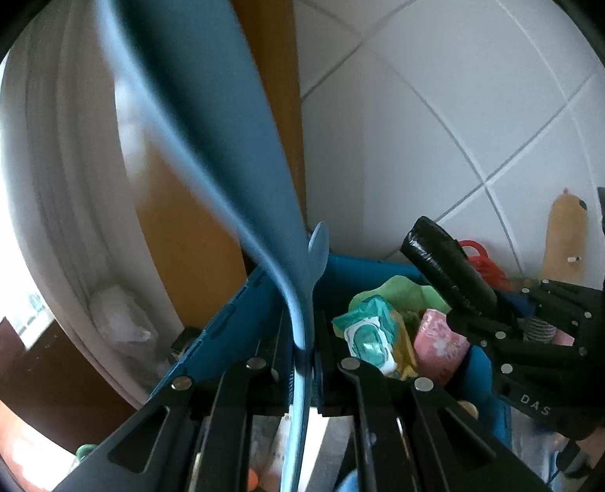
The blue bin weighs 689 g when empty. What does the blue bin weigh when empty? The blue bin weighs 689 g when empty.
Has point (322, 158) got more than 790 millimetres of space between it and the camera? Write 1 for yes and 0 for no. 0
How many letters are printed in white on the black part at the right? Three letters
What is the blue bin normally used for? Holding and storing things
what depth is the pink packet at pixel (437, 343) at
Measure in millimeters. Reply in plain English. The picture puts the pink packet at pixel (437, 343) at a depth of 278 millimetres.
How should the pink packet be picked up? Pinch it gently so the packet doesn't get crushed or torn.
From this vantage point, how far off is the teal packet at pixel (369, 333)? Measure in millimeters. Reply in plain English. The z-distance from the camera to the teal packet at pixel (369, 333) is 313 millimetres.
